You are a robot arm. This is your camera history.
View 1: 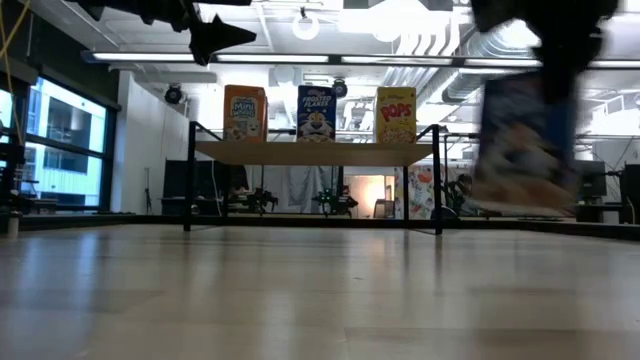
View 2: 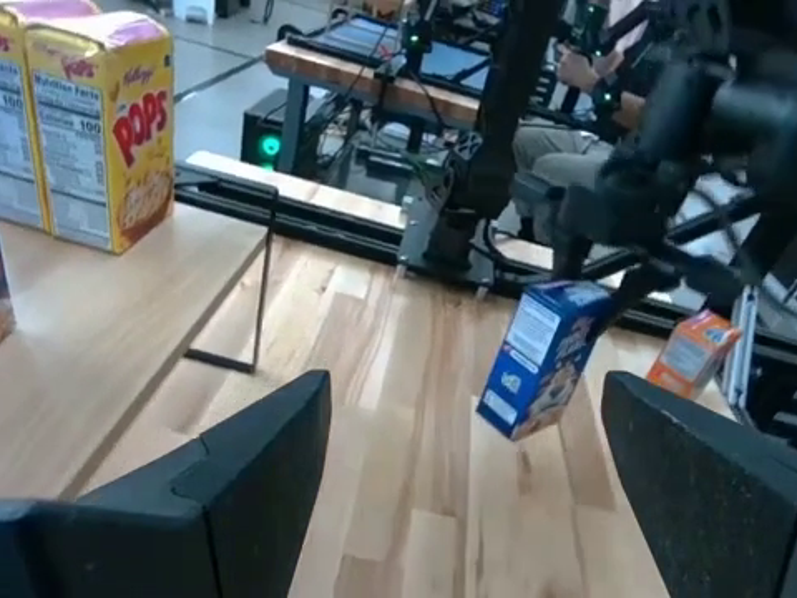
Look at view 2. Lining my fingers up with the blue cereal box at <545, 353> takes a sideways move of 3.1 inches to the right.
